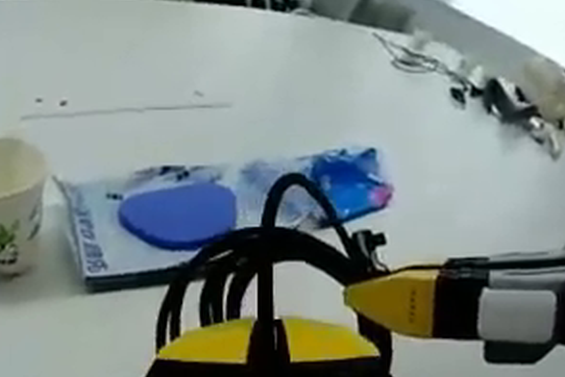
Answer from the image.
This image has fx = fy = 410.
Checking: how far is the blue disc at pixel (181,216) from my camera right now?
34.7cm.
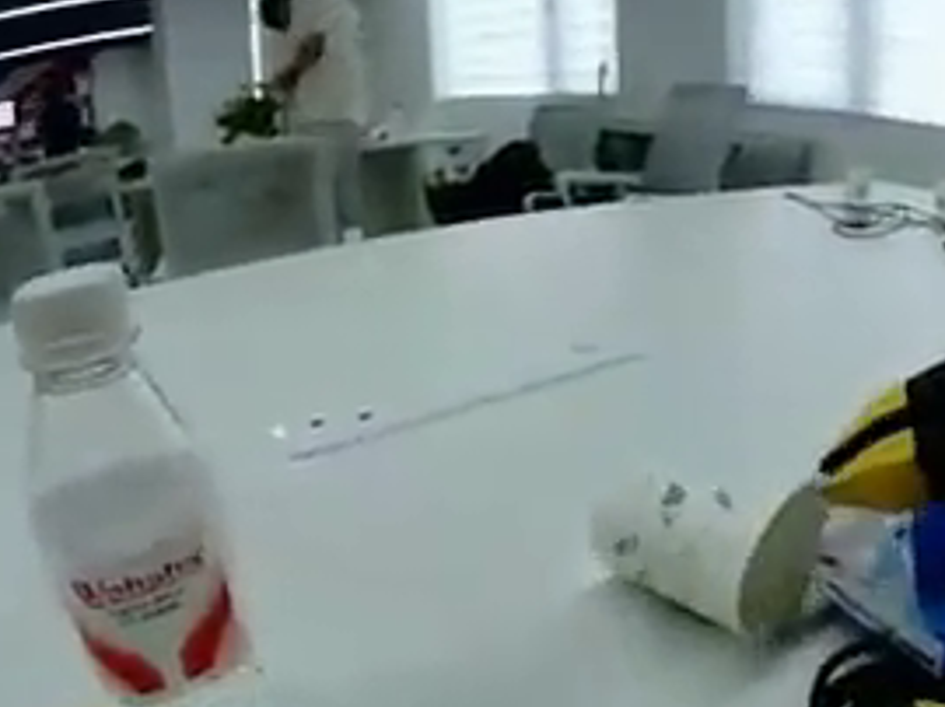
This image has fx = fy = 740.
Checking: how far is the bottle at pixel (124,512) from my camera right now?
16.8cm.
